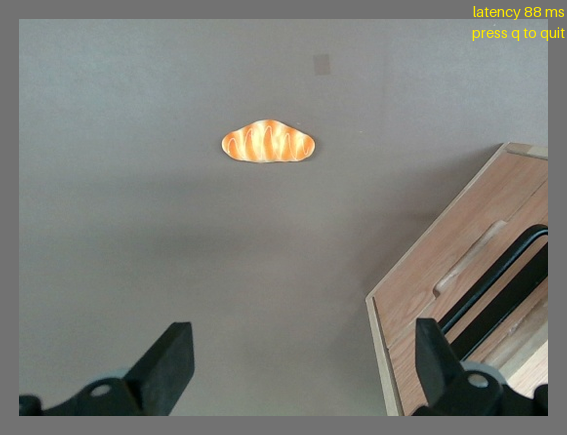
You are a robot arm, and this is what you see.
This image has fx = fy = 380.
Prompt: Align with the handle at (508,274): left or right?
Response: right

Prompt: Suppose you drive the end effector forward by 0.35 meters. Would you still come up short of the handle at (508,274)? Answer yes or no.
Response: no

